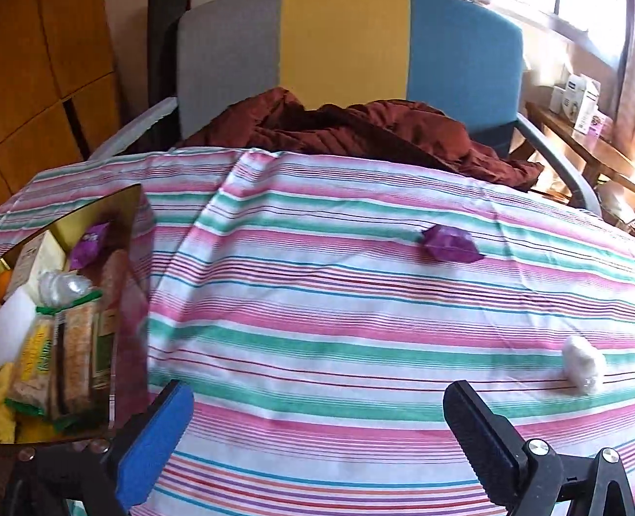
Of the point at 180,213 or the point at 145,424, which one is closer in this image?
the point at 145,424

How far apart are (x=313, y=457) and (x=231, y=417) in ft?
0.198

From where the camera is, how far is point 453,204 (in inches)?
13.75

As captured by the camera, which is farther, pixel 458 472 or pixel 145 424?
pixel 458 472

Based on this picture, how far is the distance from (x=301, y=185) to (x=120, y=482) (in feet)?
1.144

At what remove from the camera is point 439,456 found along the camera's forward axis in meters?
0.154

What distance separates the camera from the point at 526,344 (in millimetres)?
213

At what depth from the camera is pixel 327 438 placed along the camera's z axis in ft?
0.547

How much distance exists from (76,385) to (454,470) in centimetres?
27.7

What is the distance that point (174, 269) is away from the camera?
269mm

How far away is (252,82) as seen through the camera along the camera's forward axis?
823 millimetres

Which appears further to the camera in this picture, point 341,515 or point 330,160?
point 330,160

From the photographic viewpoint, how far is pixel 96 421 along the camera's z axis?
5.99 inches

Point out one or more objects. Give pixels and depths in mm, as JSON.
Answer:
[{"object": "striped cloth", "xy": [319, 323], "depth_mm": 230}]

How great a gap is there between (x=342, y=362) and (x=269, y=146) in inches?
16.63

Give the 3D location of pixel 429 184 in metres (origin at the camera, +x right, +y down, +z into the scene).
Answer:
(0.149, -0.101, 0.377)

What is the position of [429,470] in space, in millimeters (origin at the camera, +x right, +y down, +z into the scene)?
(74, 135, 148)

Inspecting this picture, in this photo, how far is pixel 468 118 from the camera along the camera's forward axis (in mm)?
773
